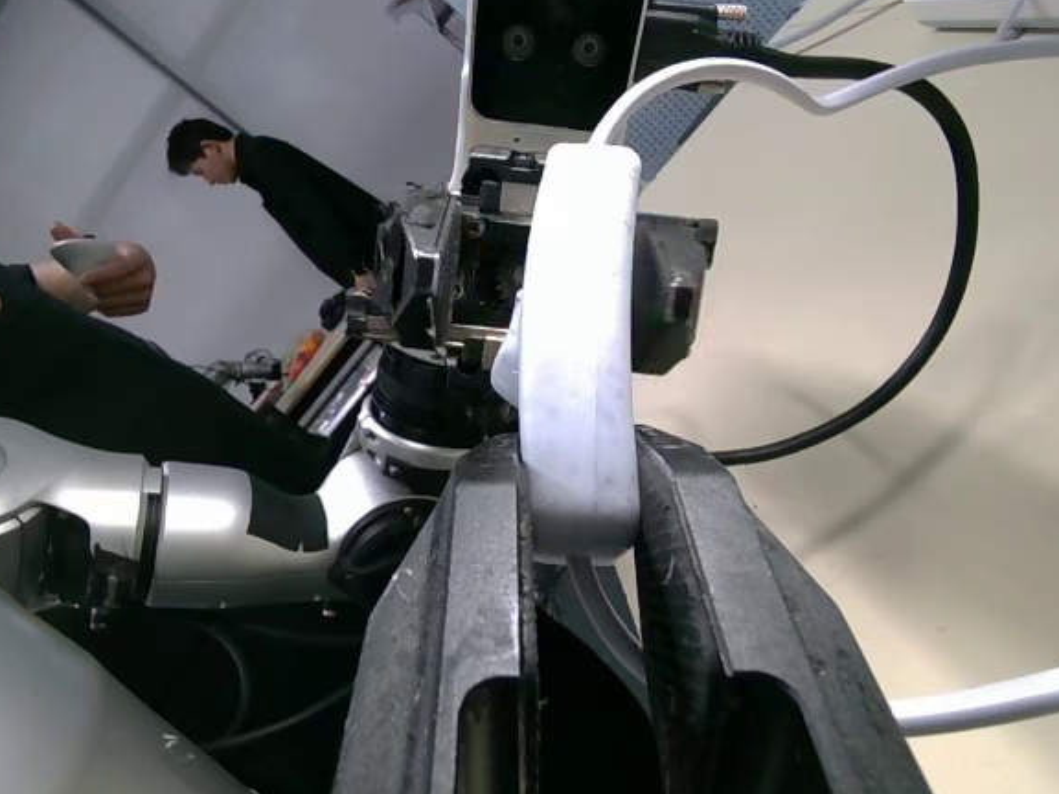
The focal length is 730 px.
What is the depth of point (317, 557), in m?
0.295
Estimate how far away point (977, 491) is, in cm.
24.0
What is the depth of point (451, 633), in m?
0.061
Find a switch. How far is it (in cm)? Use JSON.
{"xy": [578, 340], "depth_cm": 8.8}
